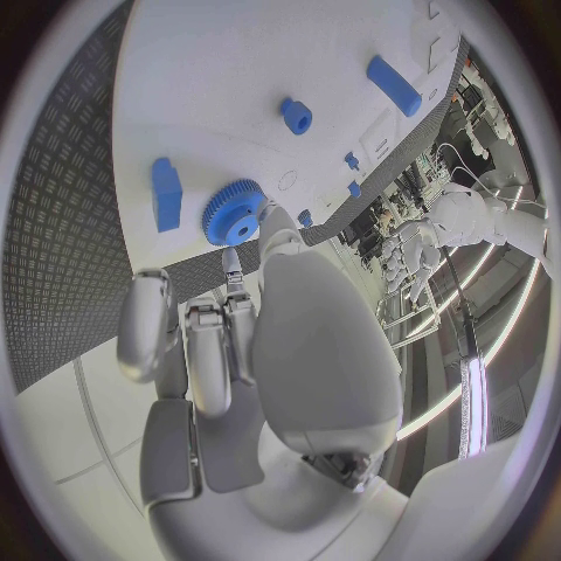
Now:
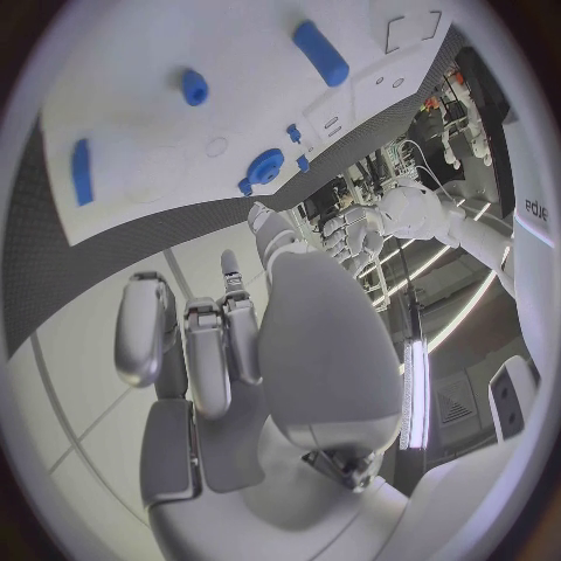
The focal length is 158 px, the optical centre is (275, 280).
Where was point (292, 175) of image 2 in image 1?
[342, 202]
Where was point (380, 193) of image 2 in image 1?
[421, 205]
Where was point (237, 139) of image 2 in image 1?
[305, 172]
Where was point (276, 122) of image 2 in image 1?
[338, 152]
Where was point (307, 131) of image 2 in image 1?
[362, 157]
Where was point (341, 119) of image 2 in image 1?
[389, 140]
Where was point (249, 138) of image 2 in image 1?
[315, 170]
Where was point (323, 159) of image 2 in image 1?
[369, 182]
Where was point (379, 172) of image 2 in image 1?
[417, 184]
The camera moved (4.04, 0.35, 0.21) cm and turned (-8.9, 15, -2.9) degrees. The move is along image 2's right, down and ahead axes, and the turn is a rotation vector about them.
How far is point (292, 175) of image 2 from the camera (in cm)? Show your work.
In image 1: (342, 202)
Lens distortion: too large to triangulate
Estimated depth ≈ 35.8 cm
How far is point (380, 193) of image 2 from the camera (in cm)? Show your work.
In image 1: (421, 205)
Lens distortion: too large to triangulate
Estimated depth ≈ 65.9 cm
